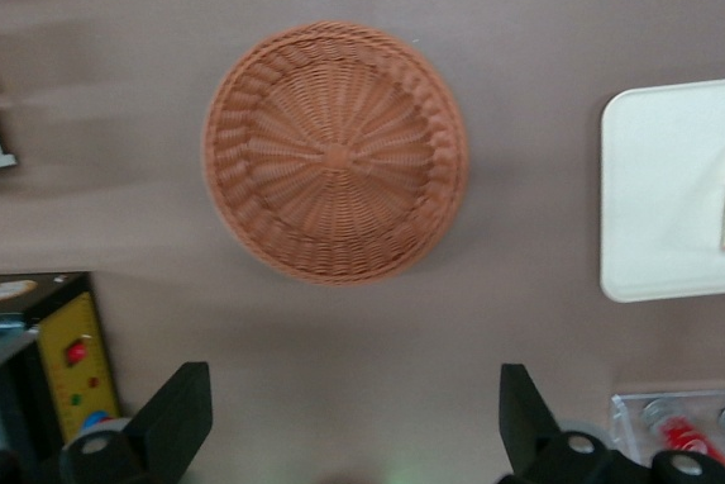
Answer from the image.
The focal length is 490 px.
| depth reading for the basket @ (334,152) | 58.1 cm |
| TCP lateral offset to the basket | 5.7 cm to the left |
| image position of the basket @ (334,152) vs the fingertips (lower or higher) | higher |
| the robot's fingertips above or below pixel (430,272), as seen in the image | below |
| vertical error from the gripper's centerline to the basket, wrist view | 5.3 cm up |
